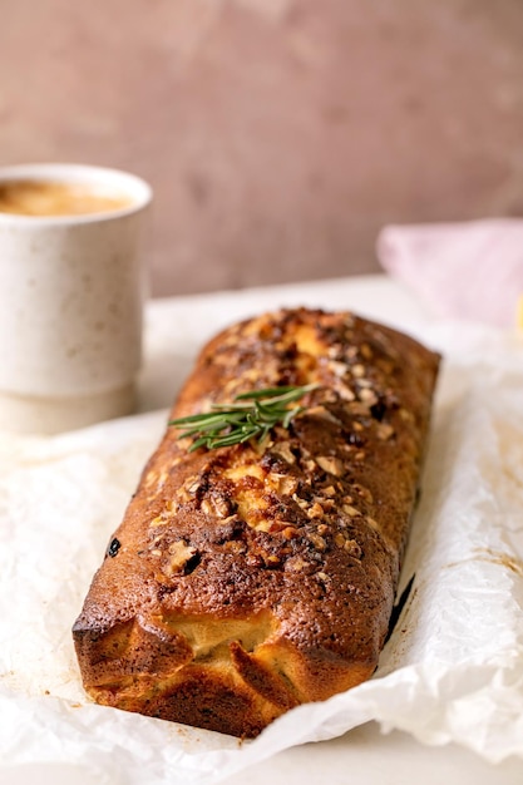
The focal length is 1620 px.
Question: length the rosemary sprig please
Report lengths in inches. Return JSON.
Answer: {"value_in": 2.3}

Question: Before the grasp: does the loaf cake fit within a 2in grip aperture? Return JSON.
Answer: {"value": false}

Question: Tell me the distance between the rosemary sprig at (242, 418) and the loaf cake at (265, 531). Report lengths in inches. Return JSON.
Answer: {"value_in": 2.8}

